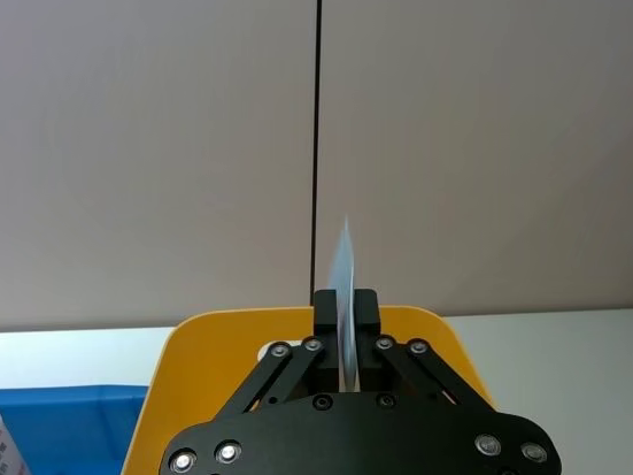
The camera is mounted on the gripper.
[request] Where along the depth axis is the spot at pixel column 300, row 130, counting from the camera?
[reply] Roughly 39.9 centimeters
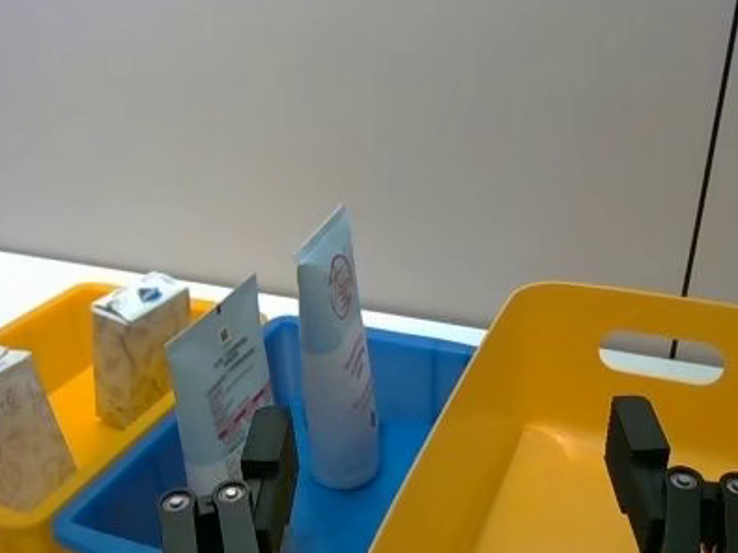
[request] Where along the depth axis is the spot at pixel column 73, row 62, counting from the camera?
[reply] Roughly 71.9 centimeters
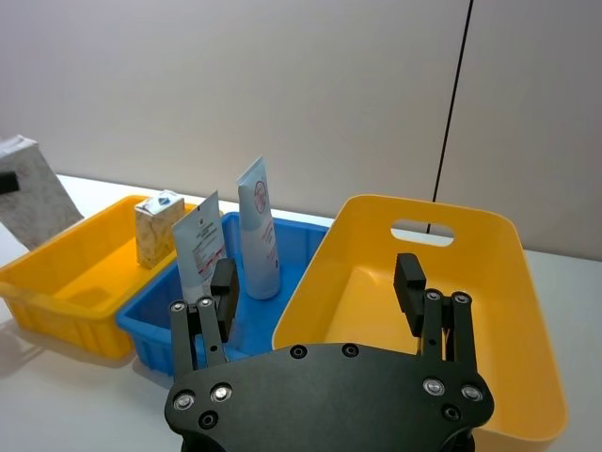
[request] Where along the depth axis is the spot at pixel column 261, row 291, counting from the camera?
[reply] Roughly 46.3 centimeters
